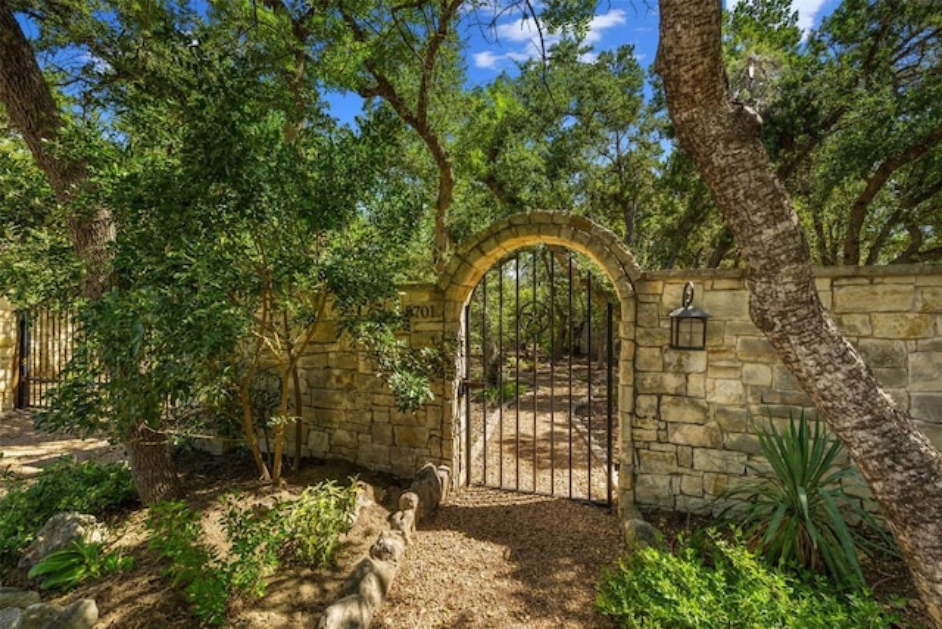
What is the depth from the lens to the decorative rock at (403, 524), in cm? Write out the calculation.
Edge pixels: (406, 509), (406, 544)
Actual size parallel to the image plane ≈ 27.0 cm
Size in the image = 544 - 509 = 35 px
Focal length ≈ 440 px
Distance from the camera = focal length × actual size / size in the image = 440 × 27.0 / 35 = 339.4 cm
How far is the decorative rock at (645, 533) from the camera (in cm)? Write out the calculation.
Edge pixels: (623, 534), (661, 534)
Actual size parallel to the image plane ≈ 26.8 cm
Size in the image = 661 - 623 = 38 px
Distance from the camera = focal length × actual size / size in the image = 440 × 26.8 / 38 = 310.3 cm
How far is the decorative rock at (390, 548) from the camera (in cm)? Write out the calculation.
Edge pixels: (369, 549), (406, 549)
Actual size parallel to the image plane ≈ 24.6 cm
Size in the image = 406 - 369 = 37 px
Distance from the camera = focal length × actual size / size in the image = 440 × 24.6 / 37 = 292.5 cm
